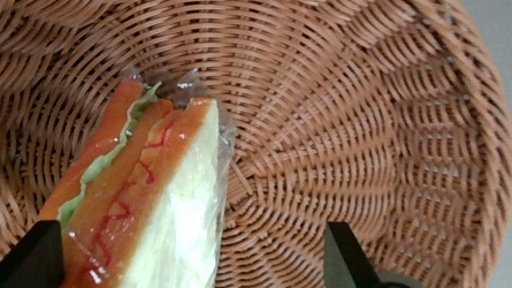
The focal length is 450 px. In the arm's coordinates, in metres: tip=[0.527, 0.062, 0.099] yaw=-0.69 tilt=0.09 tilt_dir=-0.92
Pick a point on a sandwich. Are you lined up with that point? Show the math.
Sandwich: at (146, 232)
Spot straight below the gripper: (195, 207)
Gap right in the picture: about -0.018 m
Gap up in the picture: about 0.002 m
Picture right, in the arm's axes = (cos(yaw), sin(yaw)) = (cos(-0.69), sin(-0.69)) = (0.771, -0.637)
Picture up, in the arm's axes = (-sin(yaw), cos(yaw)) = (0.637, 0.771)
Move = gap right * picture right + gap up * picture up = -0.018 * (0.771, -0.637) + 0.002 * (0.637, 0.771) = (-0.013, 0.013) m
Target = tip + move = (0.527, 0.062) + (-0.013, 0.013) = (0.514, 0.075) m
Distance to move = sqrt((-0.013)^2 + 0.013^2) = 0.018 m
Lined up (within 0.02 m)? 0.018 < 0.02, so yes
